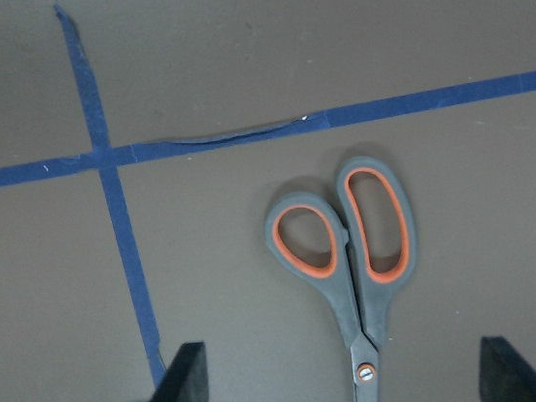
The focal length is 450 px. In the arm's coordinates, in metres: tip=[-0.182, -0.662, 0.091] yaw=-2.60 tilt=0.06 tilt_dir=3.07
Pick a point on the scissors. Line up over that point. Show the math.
Scissors: at (355, 292)
Going straight down, the gripper lands at: (324, 276)
Offset right in the picture ≈ 0.018 m
Offset up in the picture ≈ -0.012 m
Picture right, in the arm's axes = (cos(yaw), sin(yaw)) = (cos(-2.60), sin(-2.60)) = (-0.857, -0.516)
Picture up, in the arm's axes = (-sin(yaw), cos(yaw)) = (0.516, -0.857)
Move = offset right * picture right + offset up * picture up = 0.018 * (-0.857, -0.516) + (-0.012) * (0.516, -0.857) = (-0.022, 0.001) m
Goal = tip + move = (-0.182, -0.662) + (-0.022, 0.001) = (-0.204, -0.661) m
Length of the move = sqrt((-0.022)^2 + 0.001^2) = 0.022 m
Lined up already (within 0.02 m)? 0.022 >= 0.02, so no
